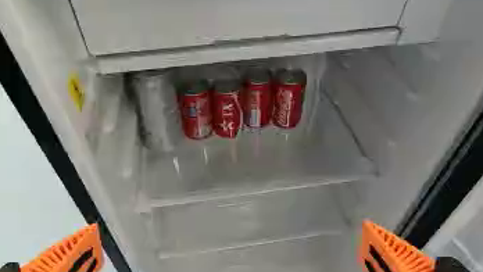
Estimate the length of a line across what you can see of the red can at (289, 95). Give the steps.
True span ≈ 10.5 cm
Opposite edges: (287, 128), (291, 70)
Span in pixels = √((291 − 287)² + (128 − 70)²) = 58 px
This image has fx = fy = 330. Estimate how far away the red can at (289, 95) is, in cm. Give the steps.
Distance = focal length × true span / span in pixels = 330 × 10.5 / 58 = 59.7 cm
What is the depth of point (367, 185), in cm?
57.4
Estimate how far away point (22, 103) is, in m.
0.28
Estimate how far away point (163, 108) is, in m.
0.55
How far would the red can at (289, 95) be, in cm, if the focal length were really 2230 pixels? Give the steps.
Distance = focal length × true span / span in pixels = 2230 × 10.5 / 58 = 403.7 cm
